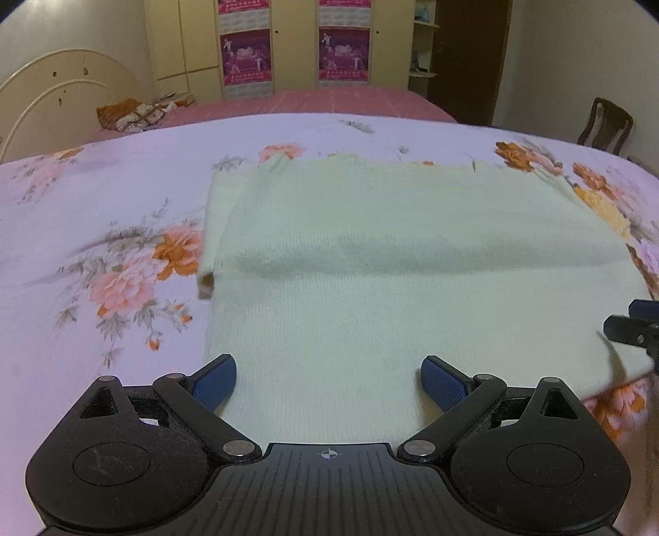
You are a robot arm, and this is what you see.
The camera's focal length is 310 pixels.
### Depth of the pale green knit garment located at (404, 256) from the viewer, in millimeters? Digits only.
204

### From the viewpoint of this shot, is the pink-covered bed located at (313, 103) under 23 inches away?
no

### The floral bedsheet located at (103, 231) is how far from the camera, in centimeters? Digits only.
24.1

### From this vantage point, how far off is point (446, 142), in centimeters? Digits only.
37.3

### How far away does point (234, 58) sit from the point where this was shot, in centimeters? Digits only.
180.7

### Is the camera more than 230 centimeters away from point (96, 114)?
no

